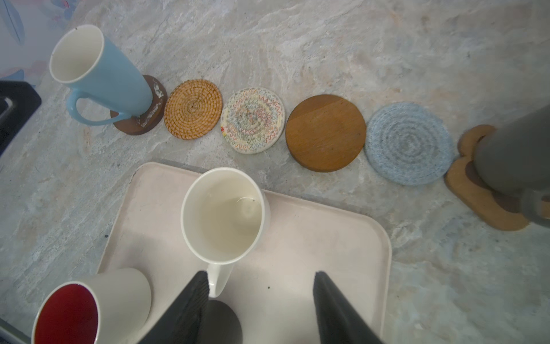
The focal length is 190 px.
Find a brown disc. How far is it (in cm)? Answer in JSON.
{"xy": [325, 124], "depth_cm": 27.4}
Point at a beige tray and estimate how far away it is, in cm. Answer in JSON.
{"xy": [316, 237], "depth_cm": 25.0}
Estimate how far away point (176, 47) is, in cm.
37.5
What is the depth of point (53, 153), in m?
0.374
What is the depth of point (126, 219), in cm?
30.7
